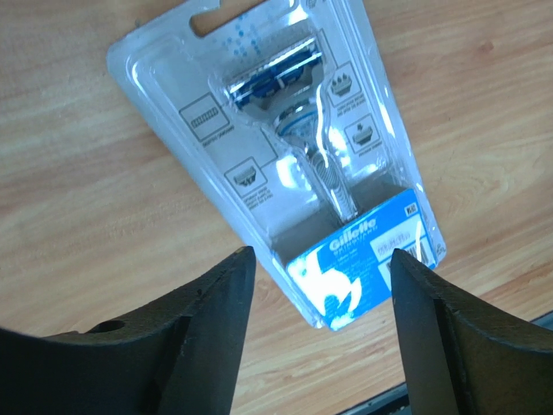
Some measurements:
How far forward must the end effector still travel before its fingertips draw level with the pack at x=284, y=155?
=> 5.6 cm.
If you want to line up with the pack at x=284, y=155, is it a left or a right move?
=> Left.
